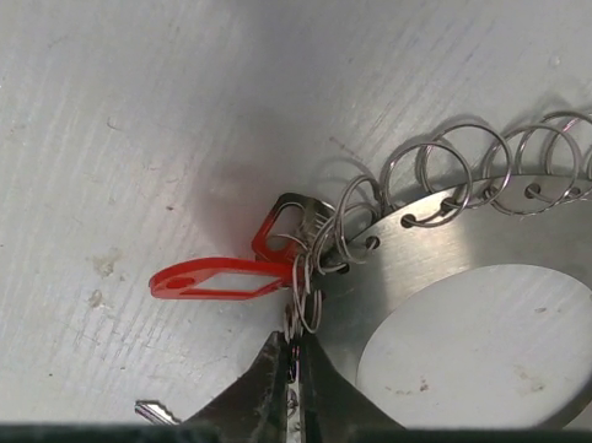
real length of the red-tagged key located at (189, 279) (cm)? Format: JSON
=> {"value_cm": 4.1}
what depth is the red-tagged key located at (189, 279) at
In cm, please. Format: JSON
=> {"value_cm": 13.6}
